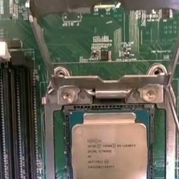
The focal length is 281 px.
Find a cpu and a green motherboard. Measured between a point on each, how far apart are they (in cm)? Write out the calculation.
Cpu: at (110, 153), depth ≈ 16.1 cm
Green motherboard: at (95, 44), depth ≈ 16.3 cm
Difference across the image ≈ 6.4 cm
Depth difference = 16.3 - 16.1 = 0.2 cm
Total distance = √(difference across the image² + depth difference²) = √(6.4² + 0.2²) = 6.4 cm
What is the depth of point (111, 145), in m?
0.16
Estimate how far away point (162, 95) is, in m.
0.16
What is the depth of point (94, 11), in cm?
16.2
